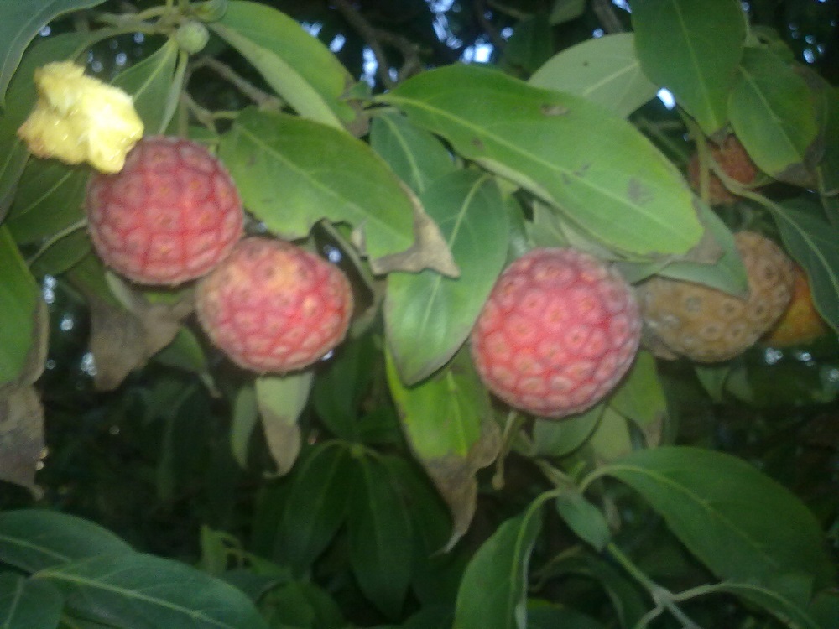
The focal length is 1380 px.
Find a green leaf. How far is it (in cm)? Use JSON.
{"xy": [545, 160], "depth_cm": 25.3}
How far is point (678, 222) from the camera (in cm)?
24.8
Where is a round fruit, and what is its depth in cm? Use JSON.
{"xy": [555, 332], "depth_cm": 25.8}
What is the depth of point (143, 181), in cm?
24.5
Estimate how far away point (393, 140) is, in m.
0.268
